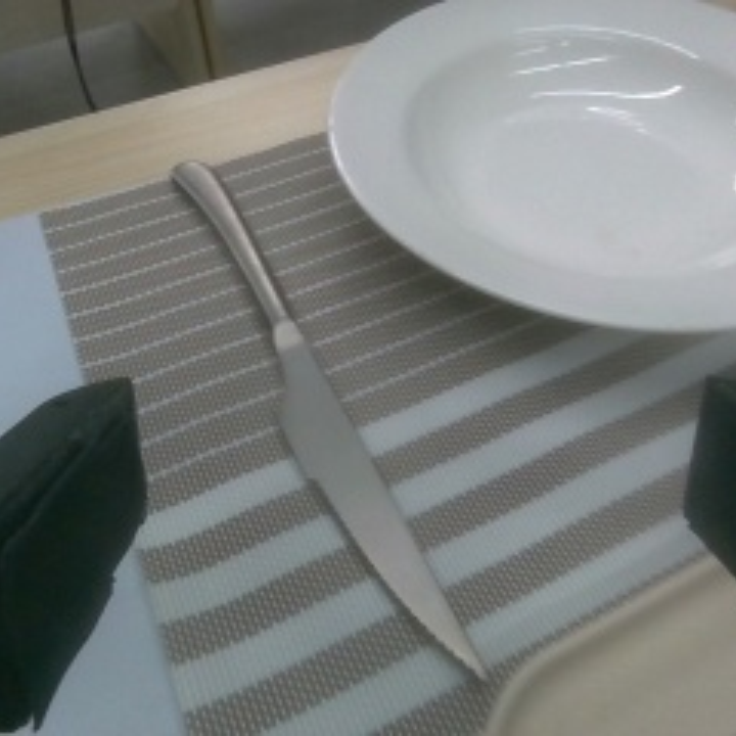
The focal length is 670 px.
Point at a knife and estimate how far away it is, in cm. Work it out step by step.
Location: (329, 421)
Edge pixels: (289, 444), (346, 413)
Apparent size = √((346 - 289)² + (444 - 413)²) = 65 px
Actual size ≈ 2.0 cm
Distance = focal length · actual size / apparent size = 670 · 2.0 / 65 = 20.6 cm
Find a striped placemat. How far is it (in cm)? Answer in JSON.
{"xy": [556, 415], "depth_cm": 21.2}
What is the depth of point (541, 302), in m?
0.197
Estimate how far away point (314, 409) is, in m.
0.214
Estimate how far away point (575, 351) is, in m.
0.227
